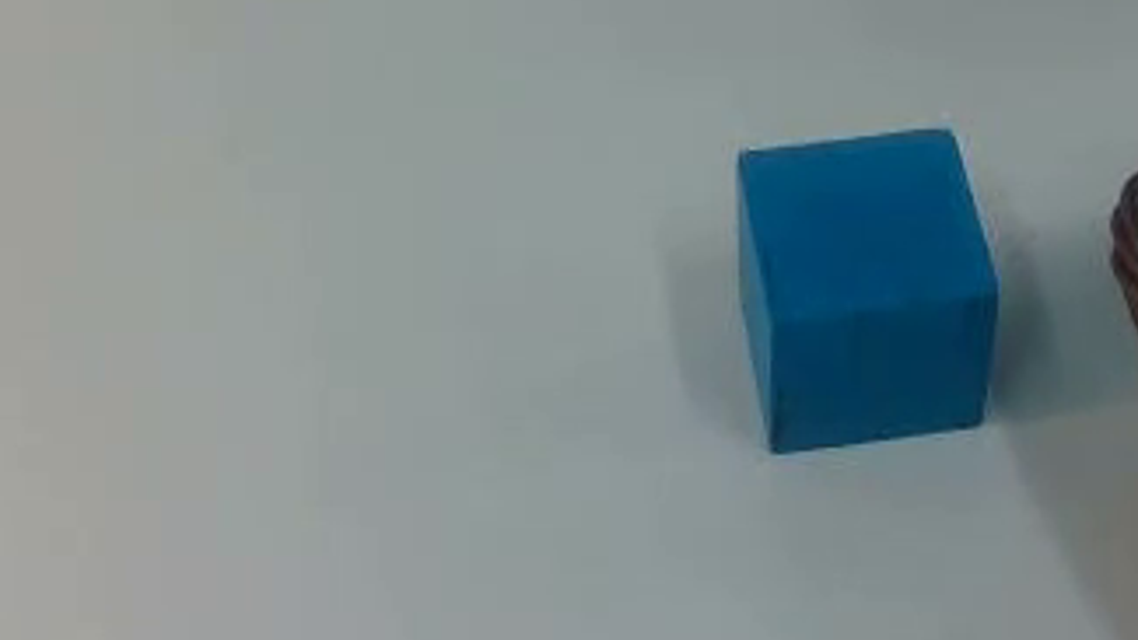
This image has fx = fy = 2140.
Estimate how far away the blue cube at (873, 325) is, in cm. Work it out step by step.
Real size ≈ 6.8 cm
Edges: (850, 137), (888, 439)
Size in pixels = √((888 − 850)² + (439 − 137)²) = 304 px
Distance = focal length × real size / size in pixels = 2140 × 6.8 / 304 = 47.9 cm
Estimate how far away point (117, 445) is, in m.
0.484
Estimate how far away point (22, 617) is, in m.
0.456
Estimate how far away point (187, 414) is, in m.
0.490
